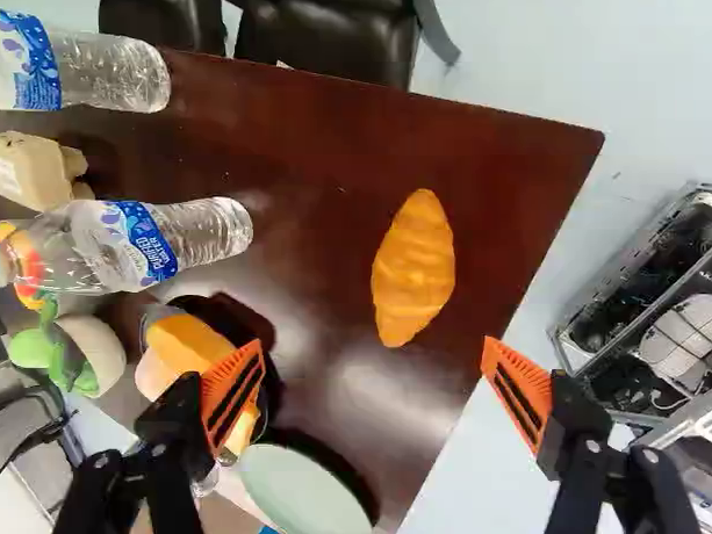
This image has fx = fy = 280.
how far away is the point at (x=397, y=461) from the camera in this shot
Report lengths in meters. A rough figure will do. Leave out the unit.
0.35

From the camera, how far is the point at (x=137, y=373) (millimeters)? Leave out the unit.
433

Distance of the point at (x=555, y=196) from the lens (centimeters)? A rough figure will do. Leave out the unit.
19

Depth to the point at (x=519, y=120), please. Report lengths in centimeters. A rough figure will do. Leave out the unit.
19

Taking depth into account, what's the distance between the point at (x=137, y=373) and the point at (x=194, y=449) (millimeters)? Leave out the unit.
424

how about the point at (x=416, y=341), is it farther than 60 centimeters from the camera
no

